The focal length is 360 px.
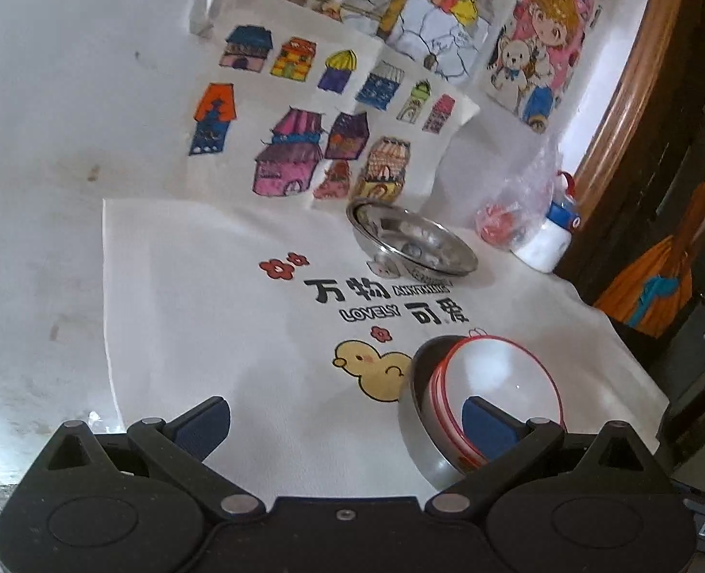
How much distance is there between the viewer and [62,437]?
0.221 feet

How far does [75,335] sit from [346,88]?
1.470 feet

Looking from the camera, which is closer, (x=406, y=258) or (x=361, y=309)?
(x=361, y=309)

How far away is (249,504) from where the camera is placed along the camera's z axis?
56 millimetres

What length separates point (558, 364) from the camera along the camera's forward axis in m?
0.37

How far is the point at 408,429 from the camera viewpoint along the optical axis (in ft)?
0.58

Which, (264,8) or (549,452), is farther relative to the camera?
(264,8)

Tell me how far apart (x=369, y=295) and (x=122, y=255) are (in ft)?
0.73

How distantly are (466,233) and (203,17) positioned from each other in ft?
1.75

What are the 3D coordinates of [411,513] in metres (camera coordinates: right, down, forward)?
(0.011, 0.040, 0.055)

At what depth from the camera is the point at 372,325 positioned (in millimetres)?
300

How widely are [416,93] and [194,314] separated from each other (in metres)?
0.38

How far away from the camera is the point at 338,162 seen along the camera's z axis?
42.9cm

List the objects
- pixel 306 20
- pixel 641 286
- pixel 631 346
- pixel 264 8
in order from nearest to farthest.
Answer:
1. pixel 264 8
2. pixel 306 20
3. pixel 641 286
4. pixel 631 346

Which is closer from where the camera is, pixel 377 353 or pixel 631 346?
pixel 377 353

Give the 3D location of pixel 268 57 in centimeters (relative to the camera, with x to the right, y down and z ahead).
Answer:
(-8.1, -23.0, 30.0)

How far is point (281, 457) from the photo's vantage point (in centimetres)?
17.5

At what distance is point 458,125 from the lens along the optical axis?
0.49 m

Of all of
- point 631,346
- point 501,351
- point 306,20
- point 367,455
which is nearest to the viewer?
point 367,455

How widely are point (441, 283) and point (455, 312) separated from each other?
0.06 meters

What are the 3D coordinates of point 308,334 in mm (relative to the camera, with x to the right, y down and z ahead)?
(-32, 35, 262)

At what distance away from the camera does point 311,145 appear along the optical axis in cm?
39.2

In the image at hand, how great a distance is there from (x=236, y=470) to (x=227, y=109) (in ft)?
1.06
